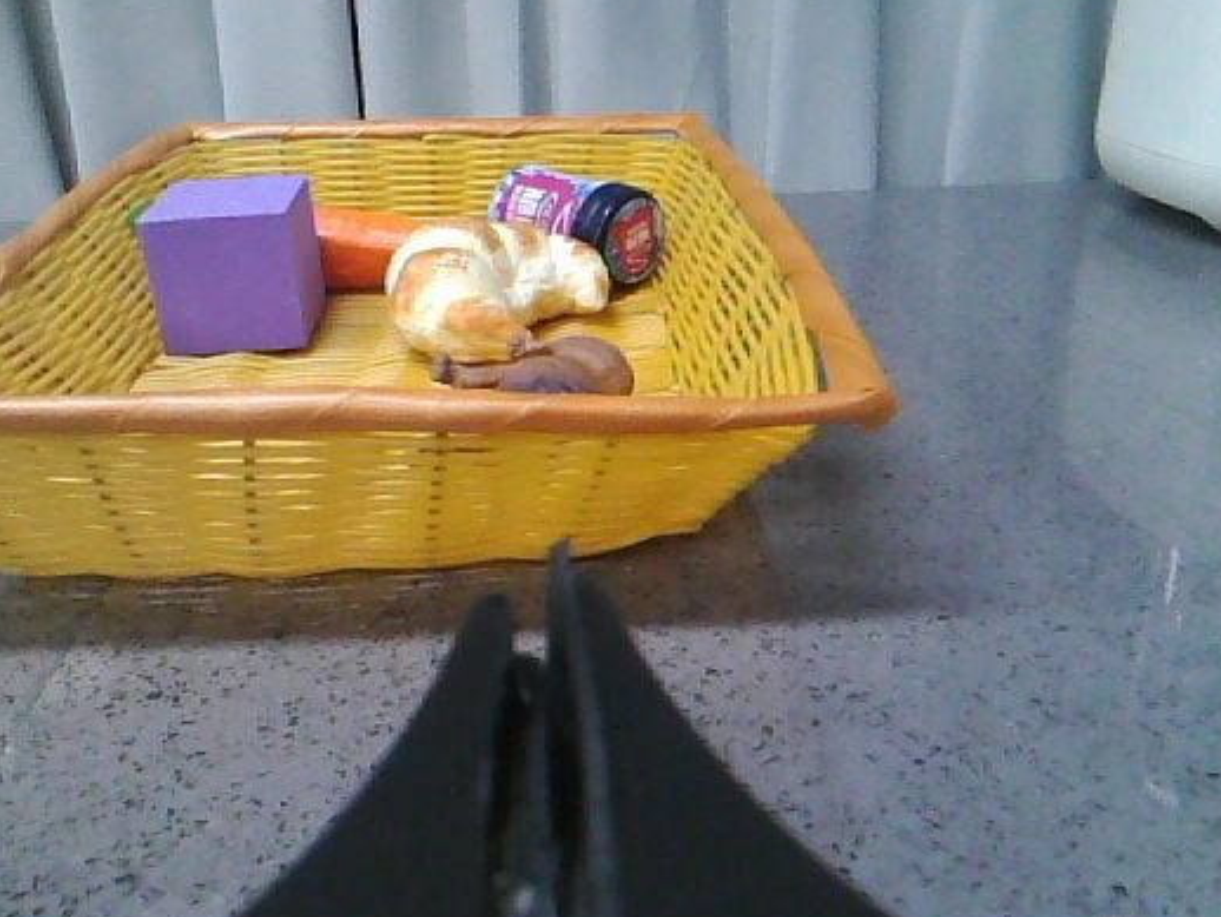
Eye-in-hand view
The purple block has a width of 2.8 inches.
The yellow basket sits 10.4 inches from the camera.
The real-world distance between the small jar at (611, 215) and the yellow basket at (3, 416) is approximately 12.1 inches.
